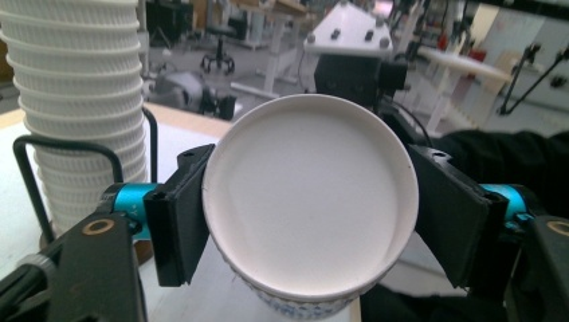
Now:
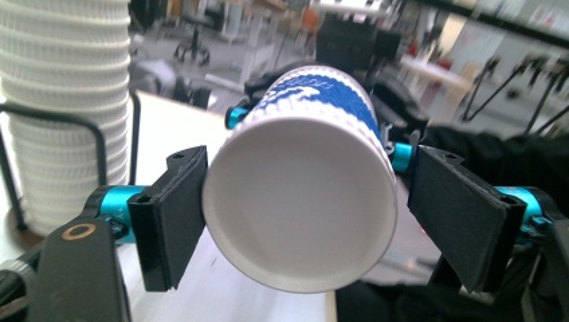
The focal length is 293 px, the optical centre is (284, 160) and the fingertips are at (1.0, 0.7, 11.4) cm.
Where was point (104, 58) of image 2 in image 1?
[115, 85]
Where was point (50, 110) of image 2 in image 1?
[68, 140]
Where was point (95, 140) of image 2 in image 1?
[112, 165]
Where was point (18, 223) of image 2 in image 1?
[48, 242]
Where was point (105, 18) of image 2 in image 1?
[114, 47]
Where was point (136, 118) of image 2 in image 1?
[153, 138]
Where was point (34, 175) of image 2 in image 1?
[59, 200]
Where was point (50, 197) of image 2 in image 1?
[75, 220]
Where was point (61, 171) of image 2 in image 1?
[83, 195]
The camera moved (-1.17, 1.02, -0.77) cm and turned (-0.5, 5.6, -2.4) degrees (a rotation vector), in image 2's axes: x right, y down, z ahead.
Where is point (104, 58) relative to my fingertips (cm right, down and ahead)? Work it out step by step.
In image 1: (115, 85)
Lens distortion: small
Without the rotation = (115, 85) rotated by (0.5, -5.6, 2.4) degrees = (78, 69)
Parallax in x = 78 − 104 = -26 px
Pixels from centre = 78 − 284 = -206 px
Depth = (focal length × move right − pixels from centre × move ahead) / parallax = (293 × (-1.17) − (-206) × (-0.77)) / (-26) = (-342.81 − 158.62) / (-26) = -501.43 / (-26) = 19.3 cm
Right of the camera ≈ -12.1 cm
Down from the camera ≈ -6.8 cm
Offset = (right, down, depth) − fingertips = (-12.1, -6.8, 19.3) − (1.0, 0.7, 11.4) = (-13.1, -7.5, 7.9) cm
Would closing now pinch that exact spot? no
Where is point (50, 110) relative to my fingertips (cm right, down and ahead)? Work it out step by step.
In image 1: (68, 140)
Lens distortion: small
Without the rotation = (68, 140) rotated by (0.5, -5.6, 2.4) degrees = (21, 125)
Parallax in x = 21 − 50 = -29 px
Pixels from centre = 21 − 284 = -263 px
Depth = (focal length × move right − pixels from centre × move ahead) / parallax = (293 × (-1.17) − (-263) × (-0.77)) / (-29) = (-342.81 − 202.51) / (-29) = -545.32 / (-29) = 18.8 cm
Right of the camera ≈ -15.3 cm
Down from the camera ≈ -3.3 cm
Offset = (right, down, depth) − fingertips = (-15.3, -3.3, 18.8) − (1.0, 0.7, 11.4) = (-16.3, -4.0, 7.4) cm
Would closing now pinch that exact spot? no
